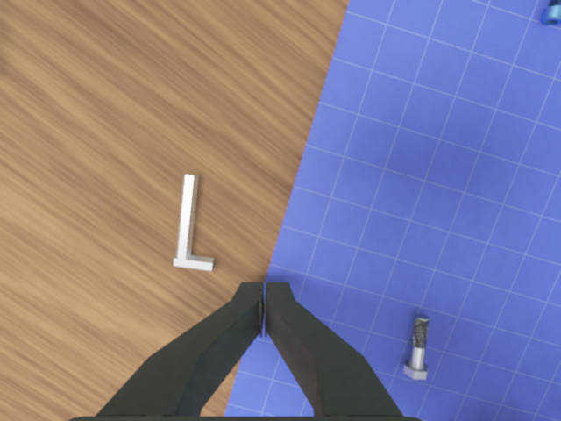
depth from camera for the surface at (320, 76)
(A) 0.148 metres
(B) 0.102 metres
(A) 0.148 metres

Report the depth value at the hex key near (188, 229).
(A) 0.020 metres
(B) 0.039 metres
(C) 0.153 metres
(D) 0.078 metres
(C) 0.153 metres

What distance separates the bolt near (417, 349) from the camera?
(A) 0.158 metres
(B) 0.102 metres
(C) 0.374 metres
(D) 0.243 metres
(A) 0.158 metres

